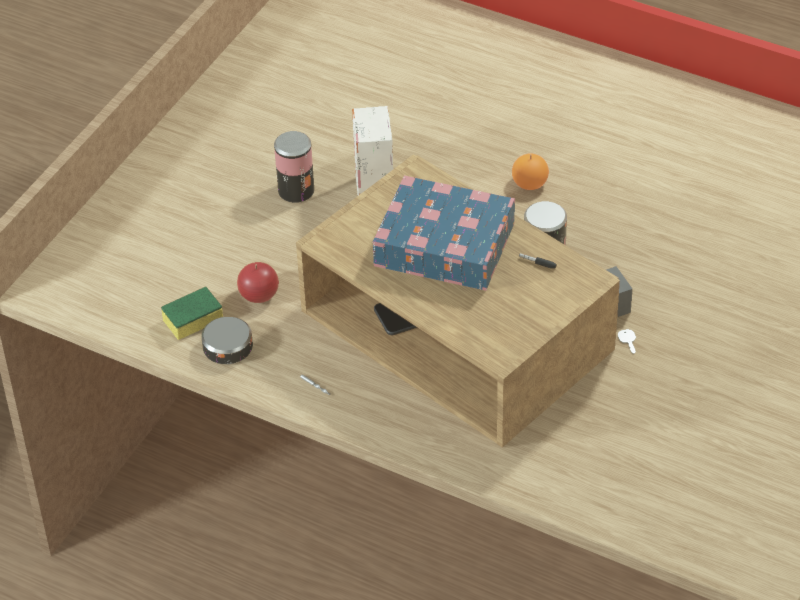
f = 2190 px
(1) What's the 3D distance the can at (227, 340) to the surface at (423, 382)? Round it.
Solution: 1 ft
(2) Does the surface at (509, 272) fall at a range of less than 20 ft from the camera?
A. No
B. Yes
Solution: B.
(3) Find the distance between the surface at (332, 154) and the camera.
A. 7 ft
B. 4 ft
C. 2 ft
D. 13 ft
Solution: D.
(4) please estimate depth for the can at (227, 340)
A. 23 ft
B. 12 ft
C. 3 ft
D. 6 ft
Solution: B.
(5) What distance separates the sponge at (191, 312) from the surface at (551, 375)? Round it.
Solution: 2 ft
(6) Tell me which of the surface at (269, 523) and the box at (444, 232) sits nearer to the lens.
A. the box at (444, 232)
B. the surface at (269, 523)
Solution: A.
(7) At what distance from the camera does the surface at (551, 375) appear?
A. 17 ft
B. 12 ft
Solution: B.
